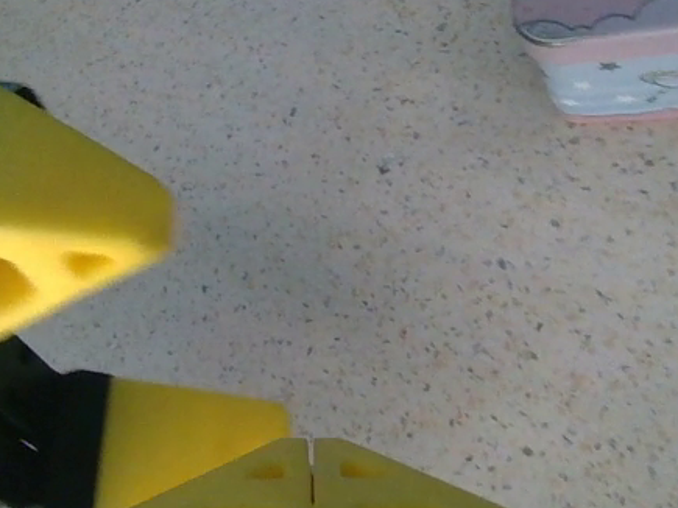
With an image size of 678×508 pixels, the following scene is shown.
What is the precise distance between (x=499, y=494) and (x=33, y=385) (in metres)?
0.176

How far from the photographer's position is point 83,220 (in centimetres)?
8.9

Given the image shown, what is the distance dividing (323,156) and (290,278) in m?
0.063

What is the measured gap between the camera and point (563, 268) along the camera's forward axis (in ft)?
0.811

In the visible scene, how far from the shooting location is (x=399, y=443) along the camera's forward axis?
264 mm

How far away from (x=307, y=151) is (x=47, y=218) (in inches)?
9.21

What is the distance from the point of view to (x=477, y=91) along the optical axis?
0.909 ft

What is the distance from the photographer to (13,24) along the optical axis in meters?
0.460

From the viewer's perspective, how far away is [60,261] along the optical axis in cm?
8.8

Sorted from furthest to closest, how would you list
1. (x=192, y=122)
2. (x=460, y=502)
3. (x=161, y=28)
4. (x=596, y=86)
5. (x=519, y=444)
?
(x=161, y=28) > (x=192, y=122) > (x=519, y=444) > (x=596, y=86) > (x=460, y=502)

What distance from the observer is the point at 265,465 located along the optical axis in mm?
82

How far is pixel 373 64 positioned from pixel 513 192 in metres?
0.098

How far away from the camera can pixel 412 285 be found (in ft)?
0.899

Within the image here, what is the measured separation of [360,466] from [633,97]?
19.4 centimetres

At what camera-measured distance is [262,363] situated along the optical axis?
0.302 metres

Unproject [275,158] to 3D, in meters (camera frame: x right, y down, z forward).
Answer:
(-0.034, -0.051, 0.321)

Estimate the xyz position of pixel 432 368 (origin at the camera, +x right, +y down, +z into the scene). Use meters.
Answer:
(0.040, 0.049, 0.263)

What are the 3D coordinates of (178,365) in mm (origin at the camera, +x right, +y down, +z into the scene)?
(-86, 60, 325)

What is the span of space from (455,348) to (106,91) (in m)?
0.283

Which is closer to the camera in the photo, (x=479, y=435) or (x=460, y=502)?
(x=460, y=502)

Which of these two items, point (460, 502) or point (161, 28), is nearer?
point (460, 502)

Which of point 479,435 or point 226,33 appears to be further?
point 226,33

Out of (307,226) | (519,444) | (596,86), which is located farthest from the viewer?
(307,226)
